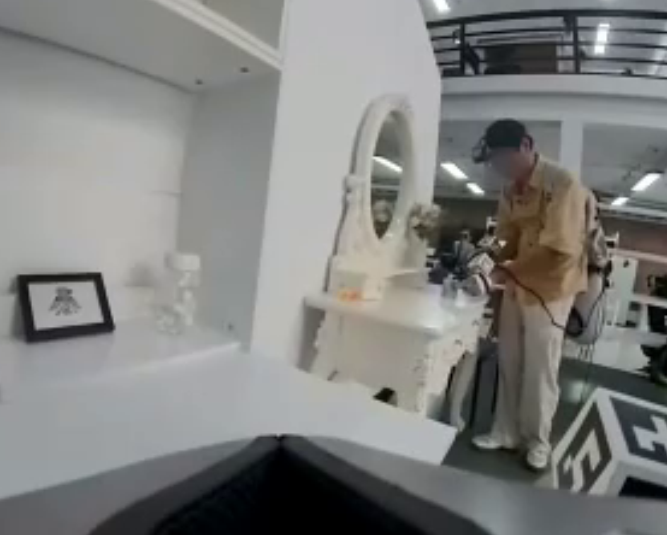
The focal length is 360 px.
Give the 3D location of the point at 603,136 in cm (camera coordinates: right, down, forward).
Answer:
(308.7, -145.0, 360.2)

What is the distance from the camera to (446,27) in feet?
13.765

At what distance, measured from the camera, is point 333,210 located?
129.3 cm

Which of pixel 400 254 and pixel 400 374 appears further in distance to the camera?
pixel 400 254

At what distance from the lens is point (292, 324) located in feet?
3.879

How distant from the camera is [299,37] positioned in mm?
955

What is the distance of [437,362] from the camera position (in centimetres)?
108.7

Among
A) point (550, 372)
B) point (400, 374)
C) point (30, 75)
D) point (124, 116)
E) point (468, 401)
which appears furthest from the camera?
point (468, 401)

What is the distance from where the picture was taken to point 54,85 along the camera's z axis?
1.477 feet

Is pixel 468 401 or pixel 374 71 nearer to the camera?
pixel 374 71

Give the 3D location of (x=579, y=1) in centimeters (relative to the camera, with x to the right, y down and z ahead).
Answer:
(342.0, -351.1, 386.1)

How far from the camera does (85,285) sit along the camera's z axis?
544mm

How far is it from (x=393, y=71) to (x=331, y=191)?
786 millimetres

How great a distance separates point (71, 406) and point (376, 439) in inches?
14.37

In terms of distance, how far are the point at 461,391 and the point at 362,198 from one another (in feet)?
4.754

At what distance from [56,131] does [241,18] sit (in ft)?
1.305

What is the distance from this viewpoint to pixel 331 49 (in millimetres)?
1107

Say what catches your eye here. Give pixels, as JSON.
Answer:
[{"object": "glass jar", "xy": [179, 290]}]
